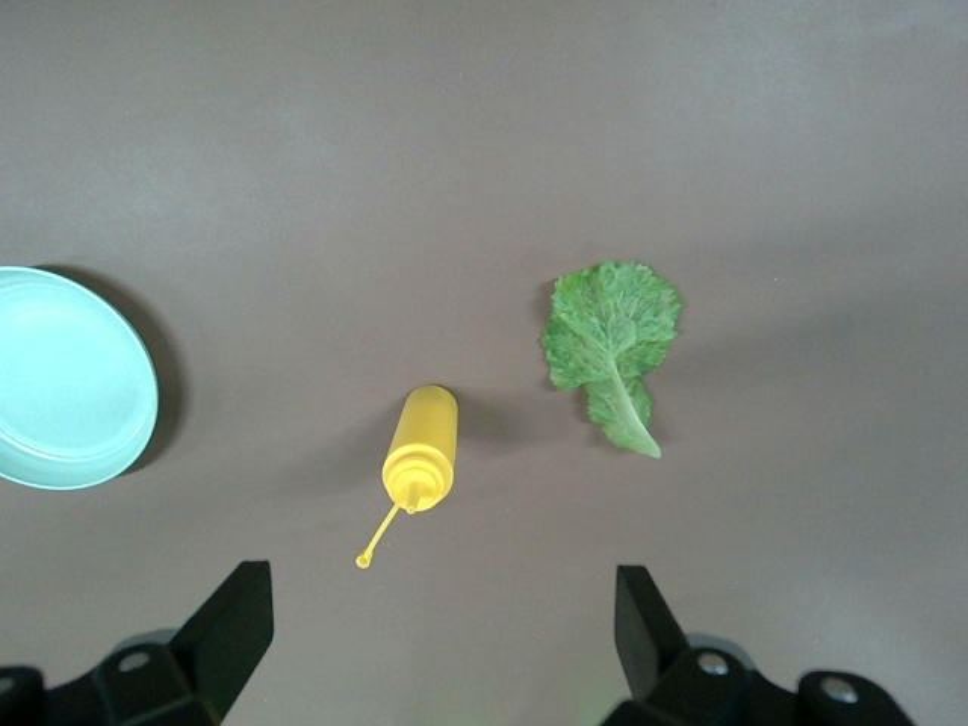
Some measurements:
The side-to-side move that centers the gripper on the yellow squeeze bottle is 3.1 cm to the left.
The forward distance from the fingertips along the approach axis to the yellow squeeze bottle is 22.6 cm.
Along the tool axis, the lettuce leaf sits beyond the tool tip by 32.8 cm.
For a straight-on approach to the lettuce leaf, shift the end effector 11.6 cm to the right and 4.1 cm up.
